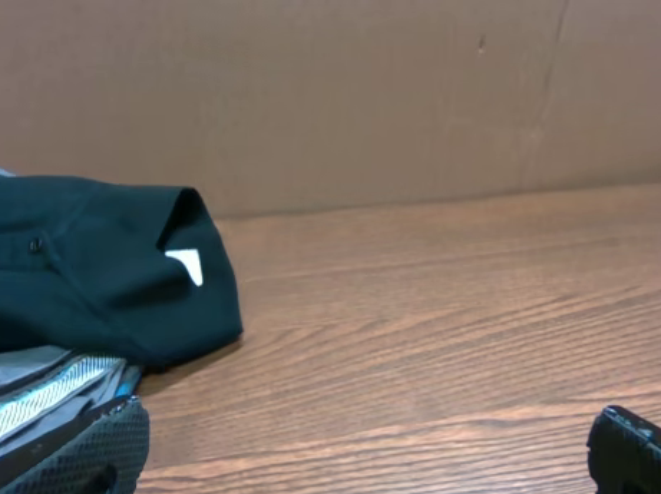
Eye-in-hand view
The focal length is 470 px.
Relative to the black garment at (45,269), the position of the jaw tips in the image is lower.
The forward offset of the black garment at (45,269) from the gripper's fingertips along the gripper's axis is 19.0cm.
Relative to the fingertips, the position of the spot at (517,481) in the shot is lower.
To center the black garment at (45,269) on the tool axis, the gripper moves 21.0cm to the left and 6.4cm down.
